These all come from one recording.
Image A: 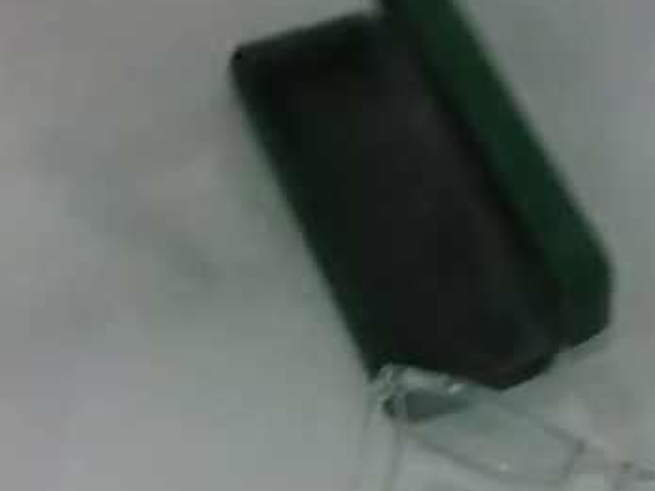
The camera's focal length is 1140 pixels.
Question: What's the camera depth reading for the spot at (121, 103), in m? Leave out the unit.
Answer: 0.451

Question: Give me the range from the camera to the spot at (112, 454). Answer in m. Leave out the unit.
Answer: 0.379

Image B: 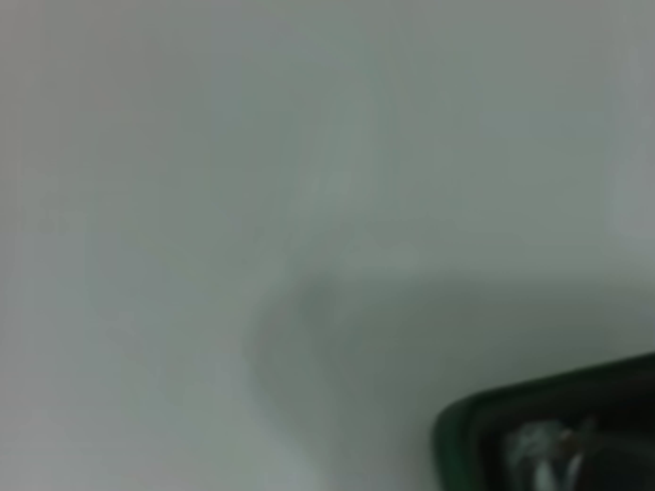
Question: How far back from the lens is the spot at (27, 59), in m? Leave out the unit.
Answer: 0.237

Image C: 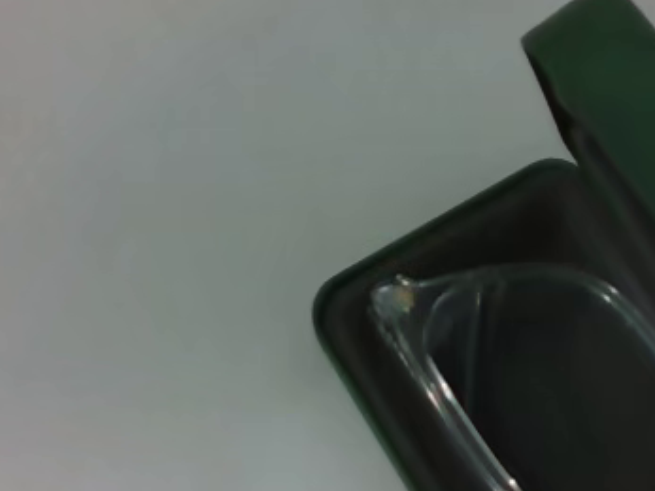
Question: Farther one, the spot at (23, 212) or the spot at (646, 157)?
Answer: spot at (23, 212)

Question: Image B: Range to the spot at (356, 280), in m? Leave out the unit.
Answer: 0.249

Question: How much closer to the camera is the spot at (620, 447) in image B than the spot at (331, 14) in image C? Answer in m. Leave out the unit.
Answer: 0.040

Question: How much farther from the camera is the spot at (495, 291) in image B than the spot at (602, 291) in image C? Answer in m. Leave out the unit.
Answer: 0.037

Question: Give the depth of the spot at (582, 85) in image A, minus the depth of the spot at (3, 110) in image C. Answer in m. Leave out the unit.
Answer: 0.213

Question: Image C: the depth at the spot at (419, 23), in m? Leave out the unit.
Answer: 0.273

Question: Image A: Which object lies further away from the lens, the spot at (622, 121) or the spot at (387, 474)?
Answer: spot at (622, 121)

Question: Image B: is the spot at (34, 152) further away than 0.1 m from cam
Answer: Yes

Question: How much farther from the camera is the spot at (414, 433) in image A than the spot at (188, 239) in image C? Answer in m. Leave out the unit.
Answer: 0.139

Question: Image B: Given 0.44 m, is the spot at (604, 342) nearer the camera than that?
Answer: Yes

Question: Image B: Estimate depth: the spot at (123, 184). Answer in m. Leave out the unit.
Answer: 0.237

